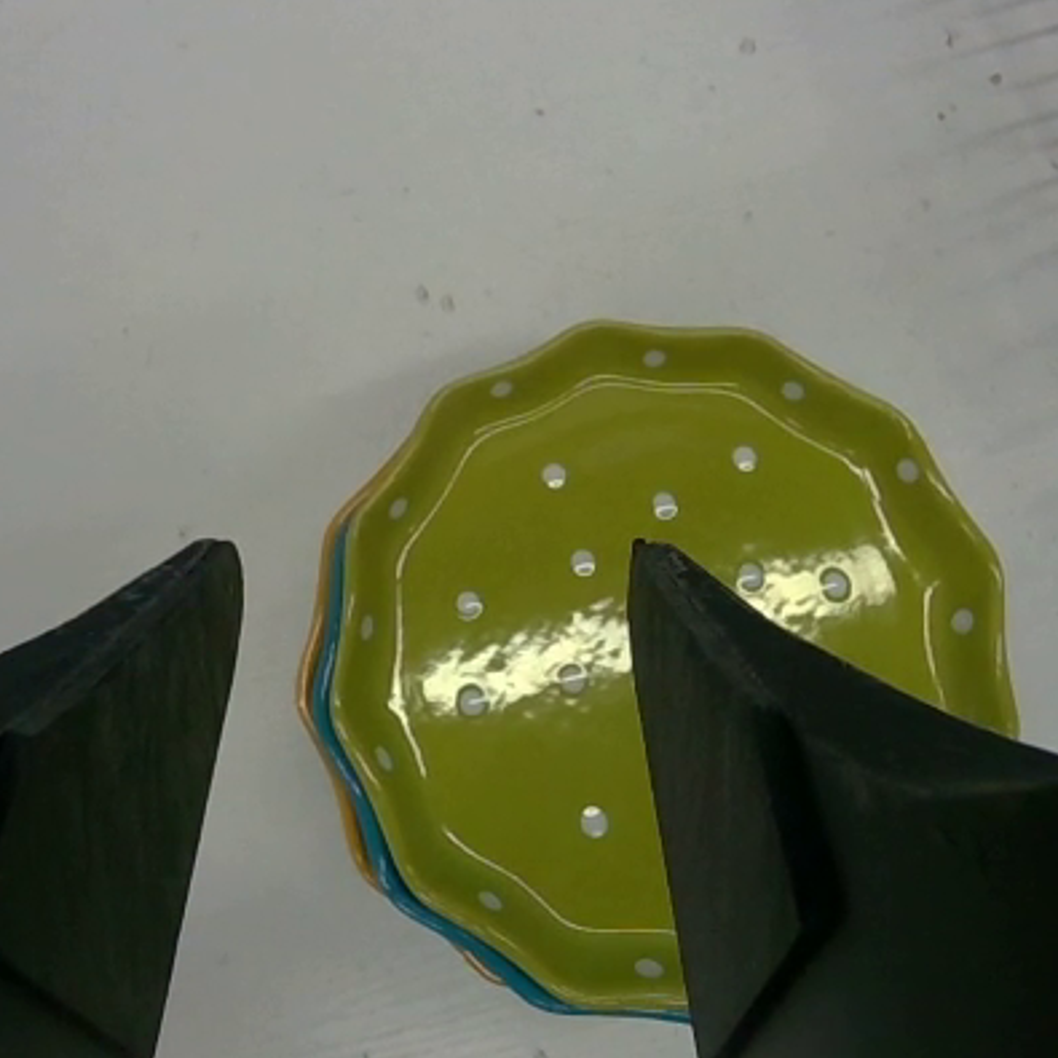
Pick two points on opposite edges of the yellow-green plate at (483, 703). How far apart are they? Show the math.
Physical size: about 19.1 cm
Edges: (389, 843), (902, 417)
Apparent size = sqrt((902 - 389)^2 + (843 - 417)^2) = 667 px
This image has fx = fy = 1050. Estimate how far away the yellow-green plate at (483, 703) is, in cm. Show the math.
Distance = focal length * physical size / apparent size = 1050 * 19.1 / 667 = 30.1 cm
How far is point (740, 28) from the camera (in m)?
0.460
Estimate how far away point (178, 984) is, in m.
0.376
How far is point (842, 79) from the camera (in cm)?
45.2
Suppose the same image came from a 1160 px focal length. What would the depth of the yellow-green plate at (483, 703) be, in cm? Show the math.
Distance = focal length * physical size / apparent size = 1160 * 19.1 / 667 = 33.2 cm
